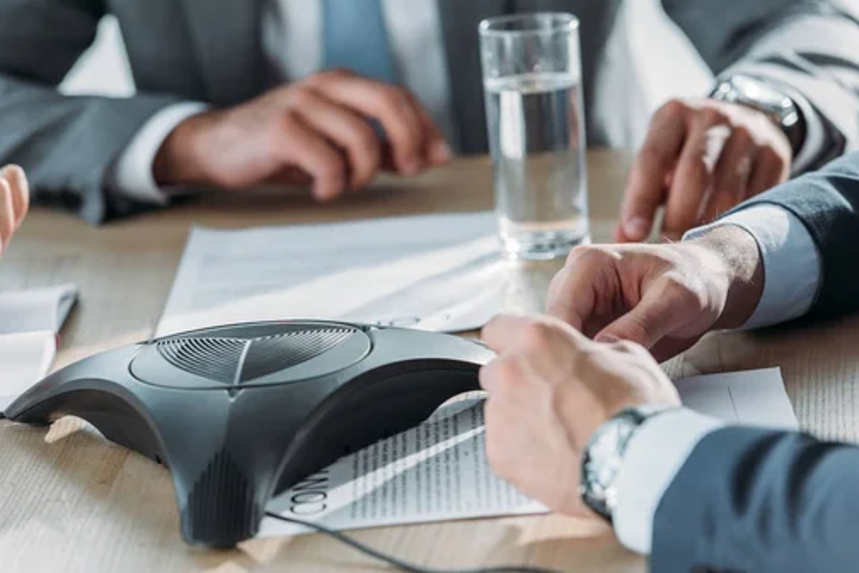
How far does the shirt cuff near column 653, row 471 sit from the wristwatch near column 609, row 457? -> 22mm
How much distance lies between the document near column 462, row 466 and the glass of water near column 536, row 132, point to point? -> 428mm
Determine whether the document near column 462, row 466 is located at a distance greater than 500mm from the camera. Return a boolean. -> true
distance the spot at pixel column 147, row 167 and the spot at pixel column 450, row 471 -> 680mm
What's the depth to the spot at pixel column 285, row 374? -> 1129mm
